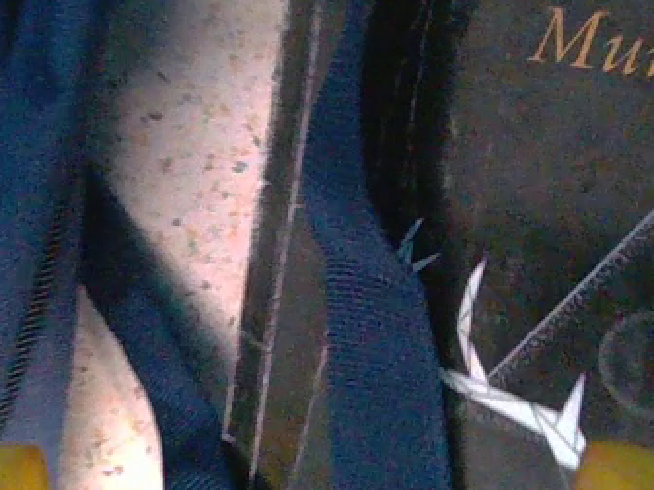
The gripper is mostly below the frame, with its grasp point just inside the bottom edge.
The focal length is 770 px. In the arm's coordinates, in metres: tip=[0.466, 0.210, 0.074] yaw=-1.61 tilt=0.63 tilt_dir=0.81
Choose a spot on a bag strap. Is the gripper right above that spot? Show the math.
Bag strap: at (374, 409)
Where the gripper would land: (424, 393)
Gap right in the image: about -0.009 m
Gap up in the image: about -0.004 m
Image right, in the arm's axes = (cos(yaw), sin(yaw)) = (cos(-1.61), sin(-1.61)) = (-0.039, -0.999)
Image up, in the arm's axes = (-sin(yaw), cos(yaw)) = (0.999, -0.039)
Move = gap right * image right + gap up * image up = -0.009 * (-0.039, -0.999) + (-0.004) * (0.999, -0.039) = (-0.004, 0.009) m
Goal = tip + move = (0.466, 0.210) + (-0.004, 0.009) = (0.462, 0.219) m
Distance to move = sqrt((-0.004)^2 + 0.009^2) = 0.010 m
Lined up (within 0.02 m)? 0.010 < 0.02, so yes
